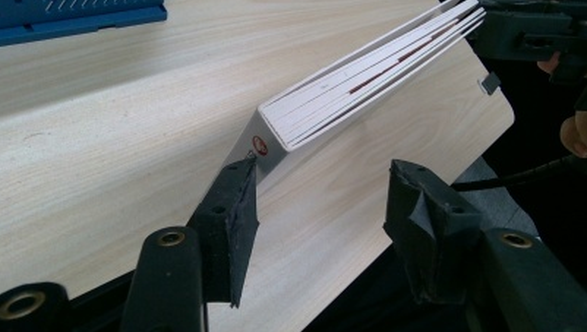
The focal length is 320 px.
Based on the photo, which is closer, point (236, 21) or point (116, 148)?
point (116, 148)

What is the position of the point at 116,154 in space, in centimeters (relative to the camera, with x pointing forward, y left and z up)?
(18.8, 10.4, 0.7)

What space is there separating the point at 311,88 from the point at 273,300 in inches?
5.91

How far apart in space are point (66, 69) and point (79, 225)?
0.097 meters

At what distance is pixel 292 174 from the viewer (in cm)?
23.8

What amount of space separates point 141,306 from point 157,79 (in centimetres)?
19.5

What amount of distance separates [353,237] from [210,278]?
0.600ft

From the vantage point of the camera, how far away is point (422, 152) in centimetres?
31.4

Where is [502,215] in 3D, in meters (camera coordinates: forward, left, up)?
(1.219, -0.816, -0.194)

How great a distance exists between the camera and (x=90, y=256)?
16.4cm

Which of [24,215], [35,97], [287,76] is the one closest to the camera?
[24,215]

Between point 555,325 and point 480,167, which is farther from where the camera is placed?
point 480,167

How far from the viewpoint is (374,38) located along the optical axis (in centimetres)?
34.6

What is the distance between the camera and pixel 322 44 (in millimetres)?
305

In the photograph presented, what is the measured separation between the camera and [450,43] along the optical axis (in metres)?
0.169

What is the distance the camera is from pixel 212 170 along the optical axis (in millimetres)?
211

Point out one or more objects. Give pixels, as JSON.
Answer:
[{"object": "book", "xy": [368, 75]}]

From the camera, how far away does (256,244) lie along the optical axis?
20.6 cm
